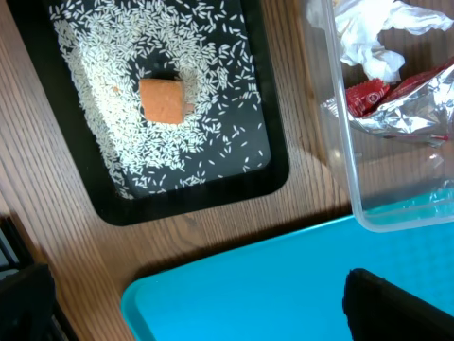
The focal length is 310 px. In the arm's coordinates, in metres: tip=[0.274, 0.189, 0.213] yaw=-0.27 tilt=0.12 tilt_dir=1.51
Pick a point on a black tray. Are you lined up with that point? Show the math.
Black tray: pixel (270, 180)
Spot straight below the gripper: (204, 131)
Gap right in the image ~ 0.064 m
Gap up in the image ~ -0.044 m
Image right, in the arm's axes = (cos(yaw), sin(yaw)) = (cos(-0.27), sin(-0.27)) = (0.964, -0.267)
Image up, in the arm's axes = (-sin(yaw), cos(yaw)) = (0.267, 0.964)
Move = gap right * image right + gap up * image up = 0.064 * (0.964, -0.267) + (-0.044) * (0.267, 0.964) = (0.050, -0.060) m
Target = tip + move = (0.274, 0.189) + (0.050, -0.060) = (0.324, 0.129) m
Distance to move = sqrt(0.050**2 + (-0.060)**2) = 0.078 m
Lined up (within 0.02 m)? 0.078 >= 0.02, so no
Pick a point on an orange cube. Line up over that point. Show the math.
Orange cube: pixel (163, 98)
Spot straight below the gripper: (204, 131)
Gap right in the image ~ -0.036 m
Gap up in the image ~ 0.033 m
Image right, in the arm's axes = (cos(yaw), sin(yaw)) = (cos(-0.27), sin(-0.27)) = (0.964, -0.267)
Image up, in the arm's axes = (-sin(yaw), cos(yaw)) = (0.267, 0.964)
Move = gap right * image right + gap up * image up = -0.036 * (0.964, -0.267) + 0.033 * (0.267, 0.964) = (-0.026, 0.041) m
Target = tip + move = (0.274, 0.189) + (-0.026, 0.041) = (0.248, 0.230) m
Distance to move = sqrt((-0.026)**2 + 0.041**2) = 0.049 m
Lined up before moving (within 0.02 m)? 0.049 >= 0.02, so no
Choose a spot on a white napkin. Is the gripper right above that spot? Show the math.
White napkin: pixel (364, 26)
Spot straight below the gripper: (204, 131)
Gap right in the image ~ 0.117 m
Gap up in the image ~ 0.091 m
Image right, in the arm's axes = (cos(yaw), sin(yaw)) = (cos(-0.27), sin(-0.27)) = (0.964, -0.267)
Image up, in the arm's axes = (-sin(yaw), cos(yaw)) = (0.267, 0.964)
Move = gap right * image right + gap up * image up = 0.117 * (0.964, -0.267) + 0.091 * (0.267, 0.964) = (0.137, 0.056) m
Target = tip + move = (0.274, 0.189) + (0.137, 0.056) = (0.411, 0.245) m
Distance to move = sqrt(0.137**2 + 0.056**2) = 0.148 m
Lined up (within 0.02 m)? 0.148 >= 0.02, so no
